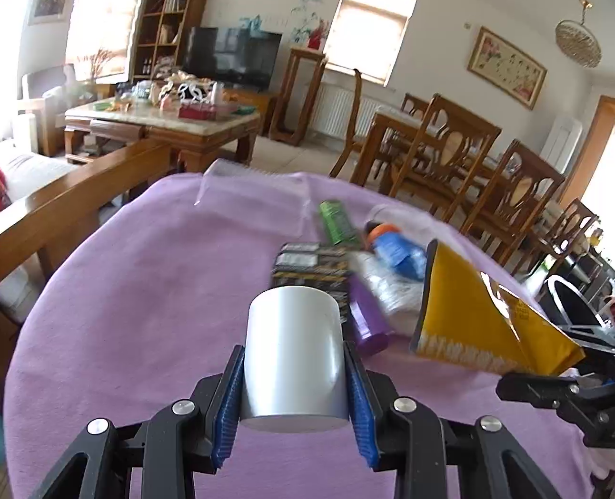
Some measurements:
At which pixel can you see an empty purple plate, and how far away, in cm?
no empty purple plate in view
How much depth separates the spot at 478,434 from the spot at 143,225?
17.7 centimeters
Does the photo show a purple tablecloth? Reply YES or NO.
YES
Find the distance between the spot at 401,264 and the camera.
24.1 centimeters
